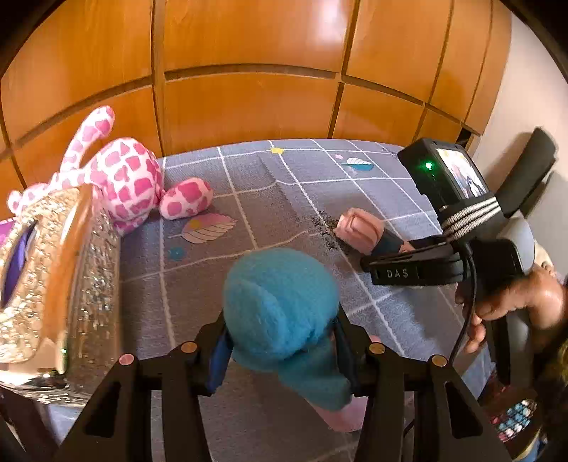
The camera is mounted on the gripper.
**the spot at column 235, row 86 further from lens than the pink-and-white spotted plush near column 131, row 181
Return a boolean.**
true

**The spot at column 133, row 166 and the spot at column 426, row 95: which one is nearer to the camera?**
For the spot at column 133, row 166 versus the spot at column 426, row 95, closer to the camera is the spot at column 133, row 166.

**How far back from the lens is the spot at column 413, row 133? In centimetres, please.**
Seen from the camera, the spot at column 413, row 133 lies at a depth of 58.2 centimeters.

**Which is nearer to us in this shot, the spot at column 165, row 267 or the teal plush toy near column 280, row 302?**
Depth-wise, of the spot at column 165, row 267 and the teal plush toy near column 280, row 302, the nearer is the teal plush toy near column 280, row 302.

